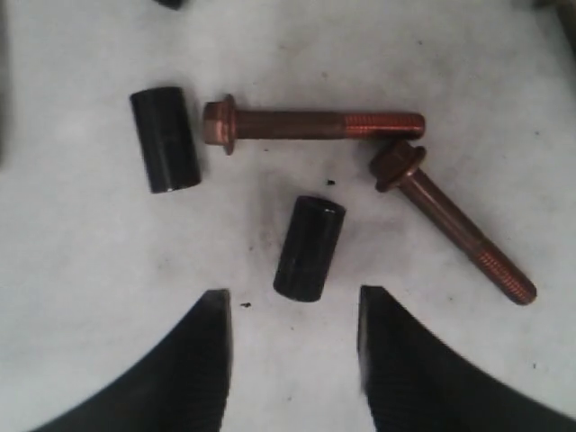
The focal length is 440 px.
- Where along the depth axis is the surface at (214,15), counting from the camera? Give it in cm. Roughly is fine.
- Roughly 15 centimeters.
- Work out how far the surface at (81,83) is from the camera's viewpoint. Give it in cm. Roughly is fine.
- Roughly 15 centimeters.
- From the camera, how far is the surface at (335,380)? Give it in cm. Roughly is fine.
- Roughly 16 centimeters.
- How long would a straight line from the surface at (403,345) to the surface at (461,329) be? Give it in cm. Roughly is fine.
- Roughly 9 centimeters.
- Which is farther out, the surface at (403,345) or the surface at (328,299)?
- The surface at (328,299).
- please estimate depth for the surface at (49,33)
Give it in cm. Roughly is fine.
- Roughly 15 centimeters.
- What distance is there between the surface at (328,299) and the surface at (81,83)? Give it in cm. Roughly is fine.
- Roughly 11 centimeters.
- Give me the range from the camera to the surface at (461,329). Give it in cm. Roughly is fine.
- Roughly 16 centimeters.
